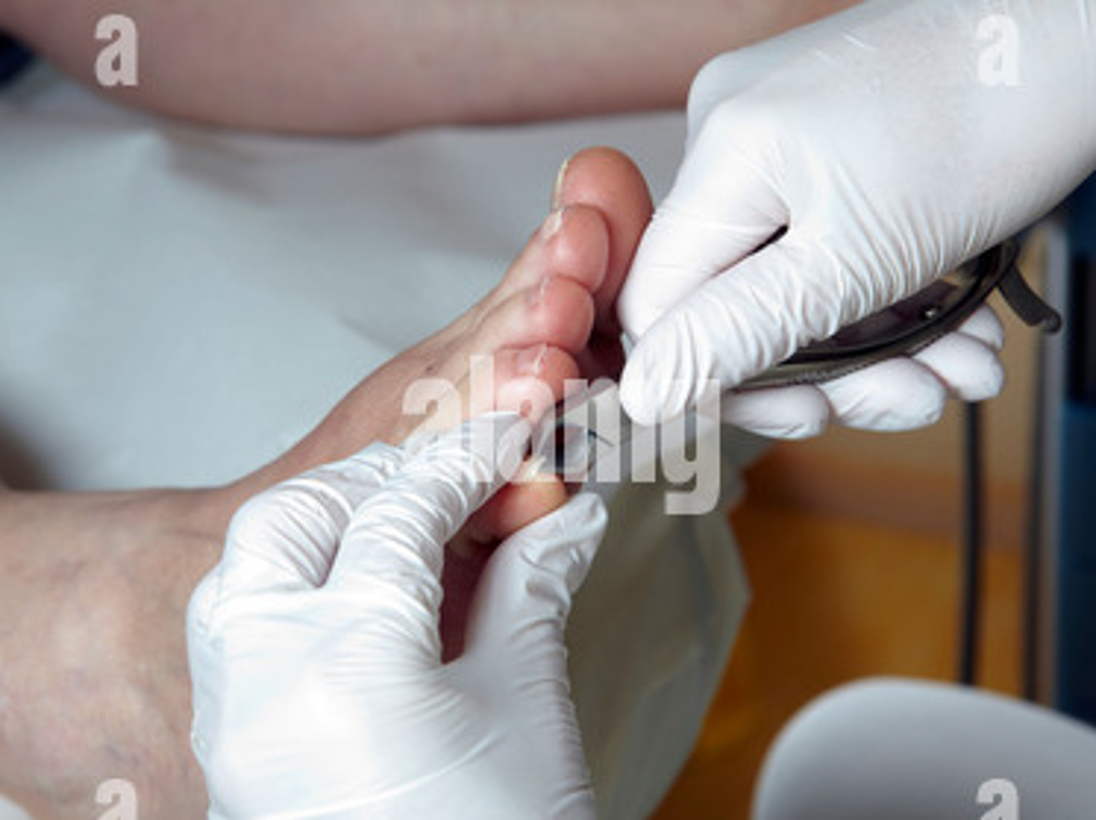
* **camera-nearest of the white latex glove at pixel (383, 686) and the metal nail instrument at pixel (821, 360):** The white latex glove
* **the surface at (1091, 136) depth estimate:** 60.8 centimetres
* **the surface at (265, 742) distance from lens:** 49.2 centimetres
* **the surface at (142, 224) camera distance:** 73.0 centimetres
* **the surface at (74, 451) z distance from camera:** 69.0 centimetres
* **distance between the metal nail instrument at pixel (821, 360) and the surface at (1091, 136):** 9.8 centimetres
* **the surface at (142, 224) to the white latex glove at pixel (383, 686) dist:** 28.6 centimetres
